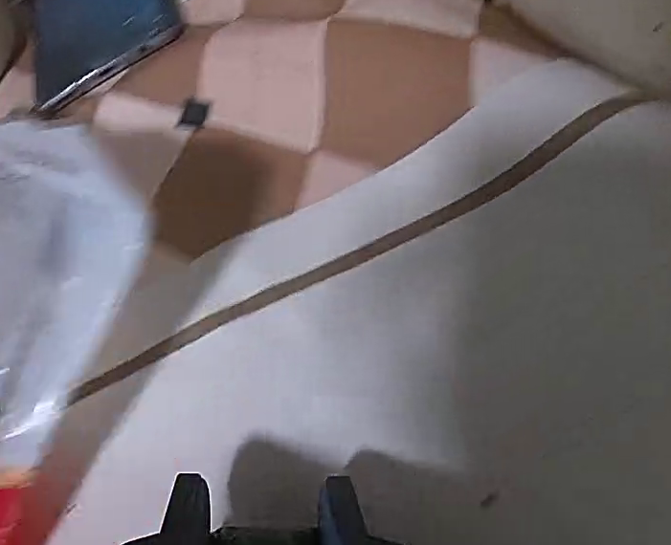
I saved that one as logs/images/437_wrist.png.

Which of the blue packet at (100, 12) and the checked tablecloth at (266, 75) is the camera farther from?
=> the blue packet
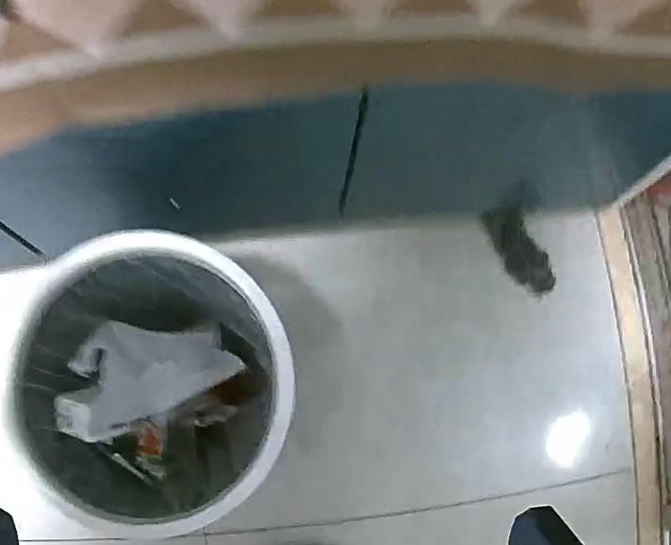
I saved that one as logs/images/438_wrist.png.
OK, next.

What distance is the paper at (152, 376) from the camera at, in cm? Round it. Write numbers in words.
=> fifty centimetres
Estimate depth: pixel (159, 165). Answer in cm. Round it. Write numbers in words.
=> forty-seven centimetres
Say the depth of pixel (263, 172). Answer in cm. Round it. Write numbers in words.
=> fifty-two centimetres
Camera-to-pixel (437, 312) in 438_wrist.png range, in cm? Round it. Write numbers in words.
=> seventy-five centimetres
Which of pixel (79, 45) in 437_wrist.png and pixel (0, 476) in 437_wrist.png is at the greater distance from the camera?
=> pixel (79, 45) in 437_wrist.png
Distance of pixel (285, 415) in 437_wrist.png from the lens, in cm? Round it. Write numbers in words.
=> fourteen centimetres
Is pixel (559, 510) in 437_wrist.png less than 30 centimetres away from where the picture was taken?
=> yep
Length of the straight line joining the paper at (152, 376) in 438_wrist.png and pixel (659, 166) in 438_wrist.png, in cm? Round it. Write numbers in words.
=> fifty-nine centimetres
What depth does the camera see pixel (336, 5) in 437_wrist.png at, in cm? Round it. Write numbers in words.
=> twenty-one centimetres
